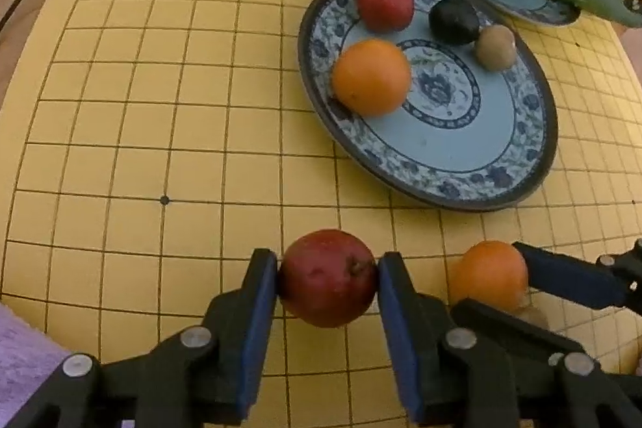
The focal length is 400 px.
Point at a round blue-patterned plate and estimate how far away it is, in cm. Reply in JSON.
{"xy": [471, 139], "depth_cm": 19.0}
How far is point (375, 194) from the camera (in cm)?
17.1
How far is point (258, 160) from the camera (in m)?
0.165
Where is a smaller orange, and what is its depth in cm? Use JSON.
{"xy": [489, 274], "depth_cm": 14.0}
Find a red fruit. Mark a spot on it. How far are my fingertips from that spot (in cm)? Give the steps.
Where the fingertips would meet: pixel (321, 262), depth ≈ 13.1 cm
Red fruit: pixel (327, 274), depth ≈ 10.9 cm
Ahead = object depth − fingertip depth = 10.9 − 13.1 = -2.2 cm
Right of the fingertips ≈ 0.2 cm
Down from the fingertips ≈ -0.2 cm
Straight-line distance = √(ahead² + right² + down²) = √((-2.2)² + 0.2² + (-0.2)²) = 2.2 cm
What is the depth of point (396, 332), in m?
0.091
